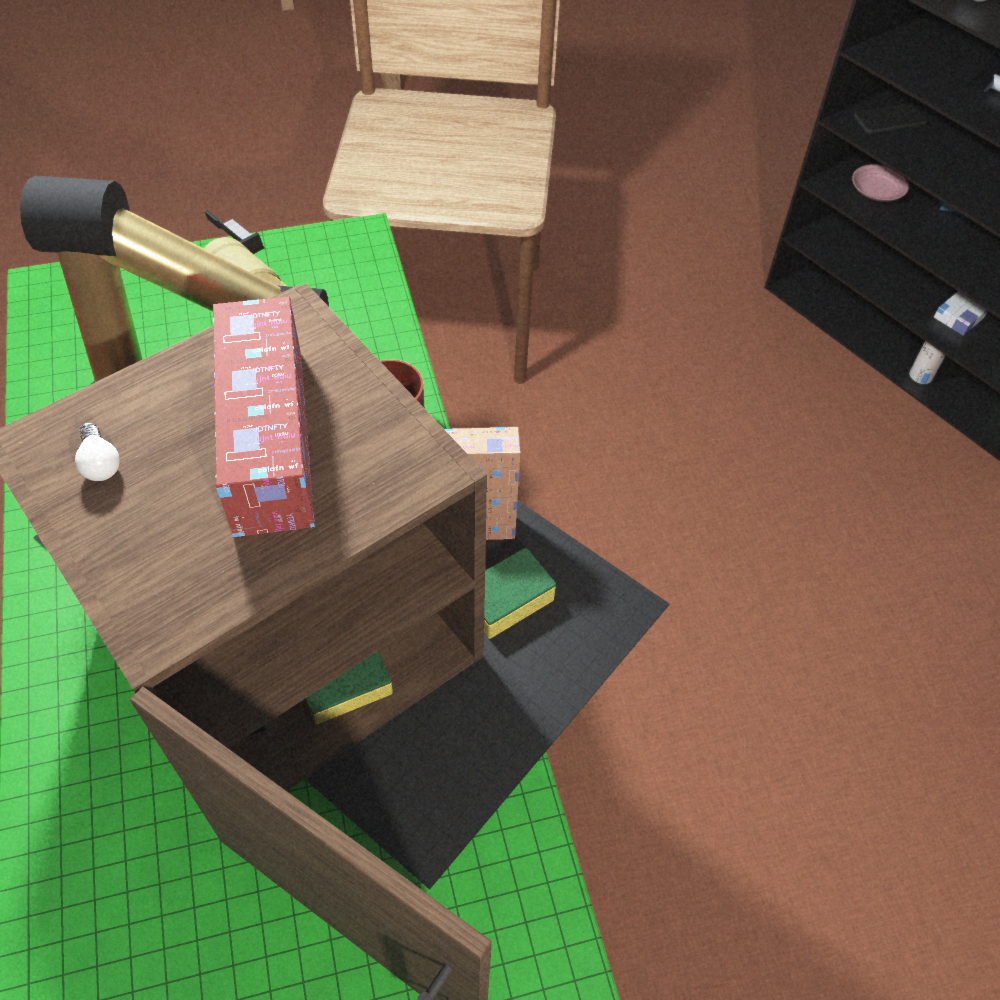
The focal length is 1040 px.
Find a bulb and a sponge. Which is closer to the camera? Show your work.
Bulb: at (96, 455), depth ≈ 89.0 cm
Sponge: at (515, 591), depth ≈ 123.0 cm
Comparison: 89.0 < 123.0
Answer: bulb
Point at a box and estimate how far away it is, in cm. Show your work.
Position in the image: (260, 418)
Edges: (215, 420), (305, 413)
Apparent span = √((305 − 215)² + (420 − 413)²) = 90 px
Real span ≈ 7.4 cm
Distance = focal length × real span ÷ apparent span = 1040 × 7.4 ÷ 90 = 85.5 cm
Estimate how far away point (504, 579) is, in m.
1.239
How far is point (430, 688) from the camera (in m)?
1.188
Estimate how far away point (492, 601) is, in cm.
122.1
